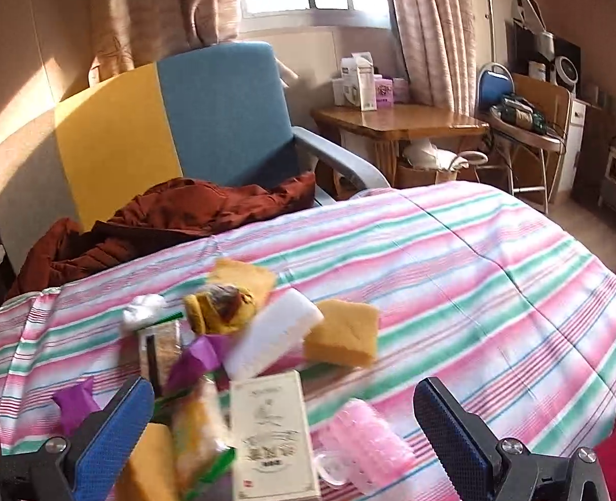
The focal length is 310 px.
How far away from the viewer does pixel (445, 42) sit? Roughly is fine.

107 centimeters

Tell me the distance from the camera to pixel (270, 115). Roughly is fine.

94 centimeters

Tell me how far it is between pixel (302, 48) and pixel (189, 352). Roughly is fine.

131 centimeters

How far off is pixel (17, 282) from whoever took this picture? Roughly is fine.

48 centimeters

